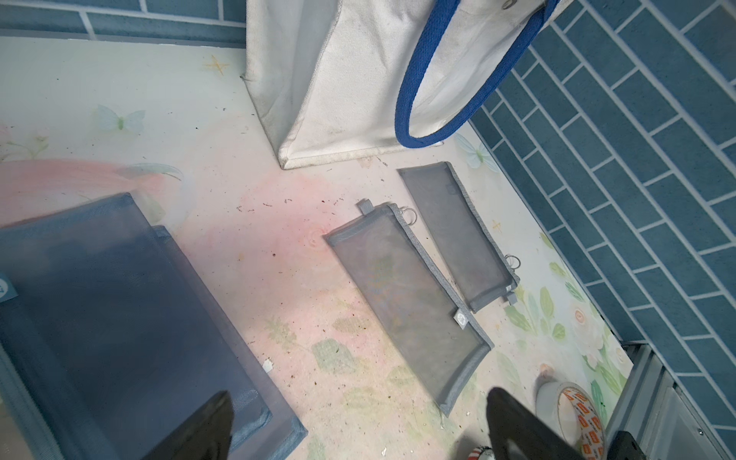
Input: in gripper frame, up/down to the tape roll @ (578, 418)? (Unit: centimetres) Positive means down.
Output: 27.3
Input: Should the jaws be shifted right to match up with the grey pouches @ (405, 294)? Write 1 for yes and 0 for no.
Output: 1
Input: How far apart are the jaw tips and the blue pouches @ (119, 298)? (Unit: centimetres)
Output: 23.9
Input: need to line up on the bag @ (358, 80), how much each way
(Unit: centimetres) Count right and down as positive.
Output: (-0.1, -11.1)
Input: Along the approach direction, how far must the gripper still advance to reach the grey pouches @ (405, 294)? (Unit: centimetres)
Output: 20.7
Input: Would the gripper have to move left or right to meet the tape roll @ (578, 418)?
Output: right
Input: 7.4 centimetres forward along the gripper axis — would that still leave it short of the tape roll @ (578, 418)? Write 1 for yes and 0 for no.
Output: 1
